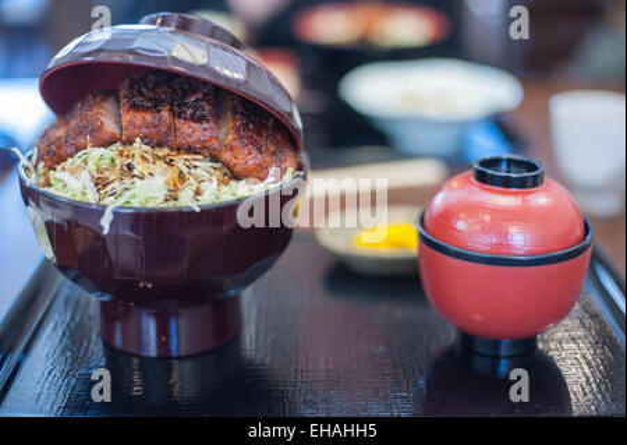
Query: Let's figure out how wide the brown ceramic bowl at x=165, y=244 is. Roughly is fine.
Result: 14 centimetres
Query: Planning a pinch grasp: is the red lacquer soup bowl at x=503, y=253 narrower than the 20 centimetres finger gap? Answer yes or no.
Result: yes
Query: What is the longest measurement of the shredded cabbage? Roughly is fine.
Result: 13 centimetres
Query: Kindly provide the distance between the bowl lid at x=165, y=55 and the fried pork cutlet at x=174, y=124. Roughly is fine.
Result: 5 centimetres
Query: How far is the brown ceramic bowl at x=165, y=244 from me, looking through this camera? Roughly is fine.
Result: 56 centimetres
